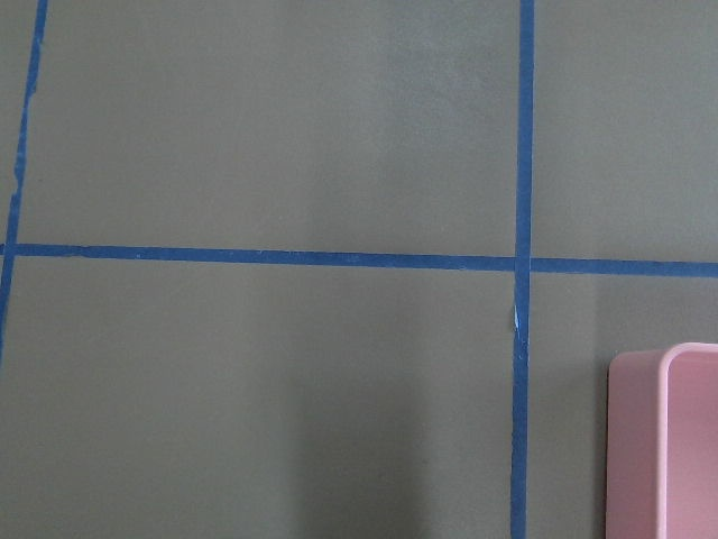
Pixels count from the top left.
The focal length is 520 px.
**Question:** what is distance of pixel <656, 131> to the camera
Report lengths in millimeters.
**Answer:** Roughly 364 millimeters from the viewpoint.

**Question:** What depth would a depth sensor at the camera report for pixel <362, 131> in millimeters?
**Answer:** 392 millimeters.

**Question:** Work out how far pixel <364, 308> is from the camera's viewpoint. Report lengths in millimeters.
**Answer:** 377 millimeters, roughly.

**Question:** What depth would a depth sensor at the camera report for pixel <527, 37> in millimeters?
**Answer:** The depth is 383 millimeters.

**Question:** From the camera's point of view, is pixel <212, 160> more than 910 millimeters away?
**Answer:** Nope.

